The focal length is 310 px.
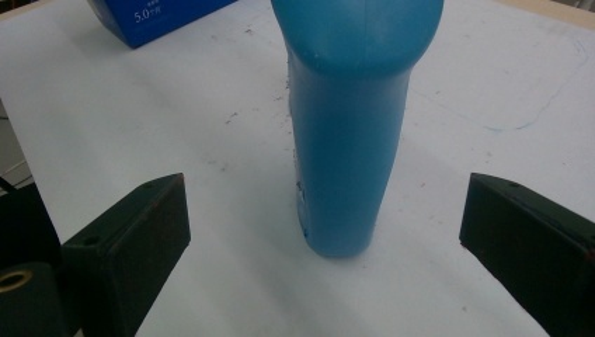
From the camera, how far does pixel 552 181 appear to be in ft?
0.823

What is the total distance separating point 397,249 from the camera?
233 mm

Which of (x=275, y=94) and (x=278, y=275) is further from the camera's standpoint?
(x=275, y=94)

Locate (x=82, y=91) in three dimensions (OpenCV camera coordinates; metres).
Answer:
(-0.276, -0.097, 0.389)

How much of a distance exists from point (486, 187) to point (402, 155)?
202 mm

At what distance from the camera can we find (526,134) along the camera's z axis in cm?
28.0

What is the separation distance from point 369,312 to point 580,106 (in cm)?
28.2

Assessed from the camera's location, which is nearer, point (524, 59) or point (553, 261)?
point (553, 261)

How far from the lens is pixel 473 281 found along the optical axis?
0.213 m

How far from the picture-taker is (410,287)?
0.217 metres

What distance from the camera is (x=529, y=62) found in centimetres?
32.7

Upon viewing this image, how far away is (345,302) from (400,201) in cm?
9.4

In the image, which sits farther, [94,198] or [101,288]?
[94,198]

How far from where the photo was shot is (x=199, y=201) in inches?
10.83

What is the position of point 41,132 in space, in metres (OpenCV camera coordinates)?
(-0.298, -0.041, 0.353)

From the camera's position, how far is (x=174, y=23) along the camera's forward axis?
42.6 cm

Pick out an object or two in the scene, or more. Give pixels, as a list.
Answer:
- upright blue plastic bottle [347, 127]

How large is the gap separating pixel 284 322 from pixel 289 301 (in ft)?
0.047
